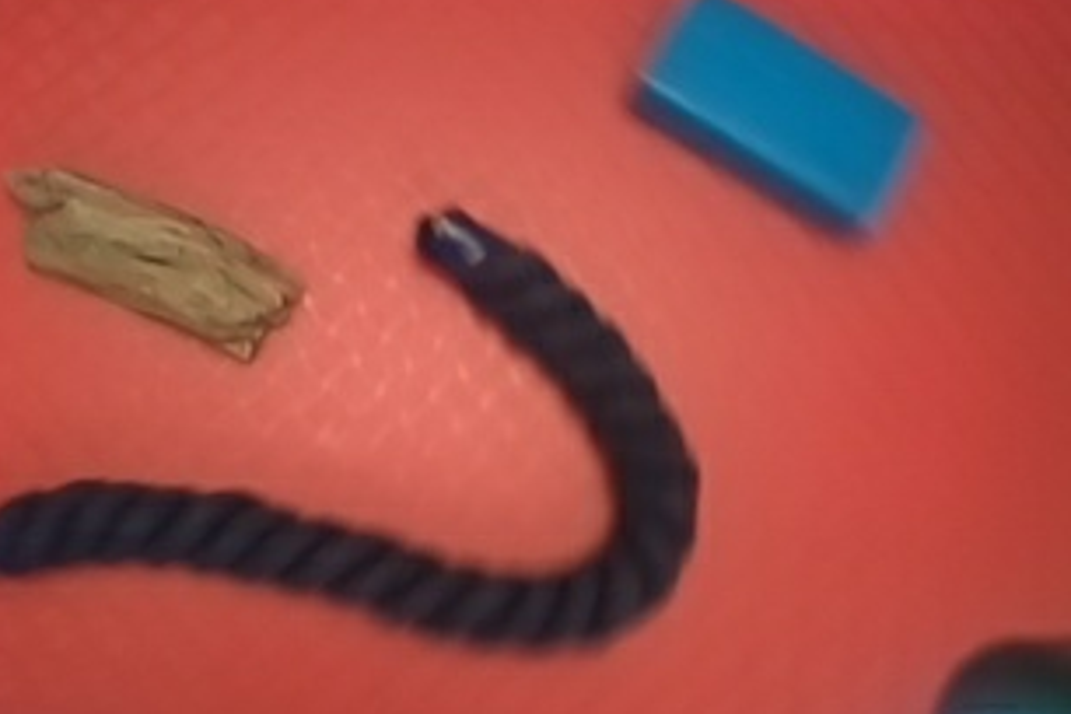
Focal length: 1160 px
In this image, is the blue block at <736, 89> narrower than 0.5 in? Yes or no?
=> no
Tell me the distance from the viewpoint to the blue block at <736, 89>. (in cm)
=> Close to 25.6 cm.
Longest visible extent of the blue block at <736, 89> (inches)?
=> It comes to about 2.4 in.
